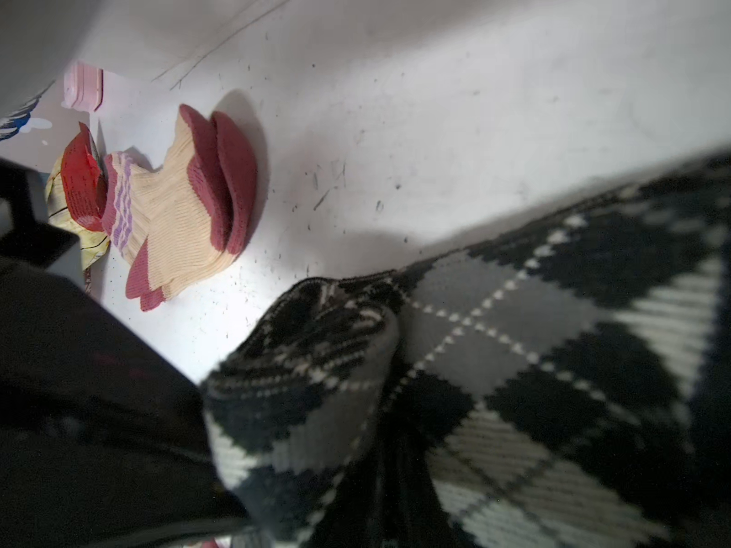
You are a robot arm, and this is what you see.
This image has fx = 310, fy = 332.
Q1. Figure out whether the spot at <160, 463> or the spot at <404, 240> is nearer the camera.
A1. The spot at <160, 463>.

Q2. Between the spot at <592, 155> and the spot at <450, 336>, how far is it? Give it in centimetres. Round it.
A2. 5 cm.

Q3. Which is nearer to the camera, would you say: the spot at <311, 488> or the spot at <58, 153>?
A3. The spot at <311, 488>.

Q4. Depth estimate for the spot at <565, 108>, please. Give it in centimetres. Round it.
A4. 6 cm.

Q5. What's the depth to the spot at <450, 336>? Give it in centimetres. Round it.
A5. 7 cm.

